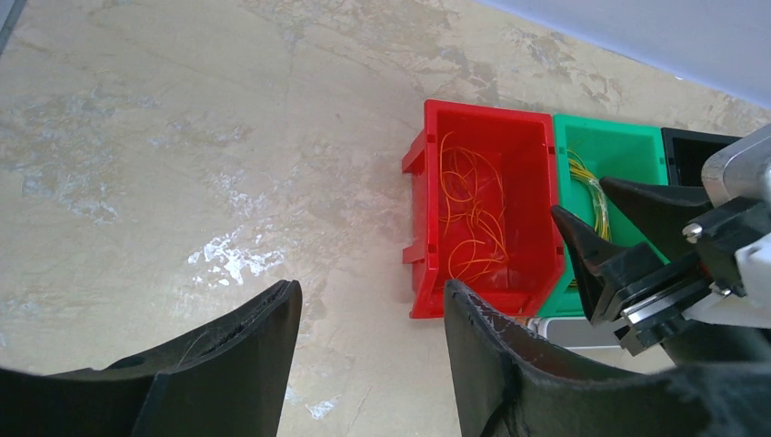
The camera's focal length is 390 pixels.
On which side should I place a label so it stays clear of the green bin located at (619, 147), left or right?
left
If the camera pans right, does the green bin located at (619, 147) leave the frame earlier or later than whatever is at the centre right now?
later
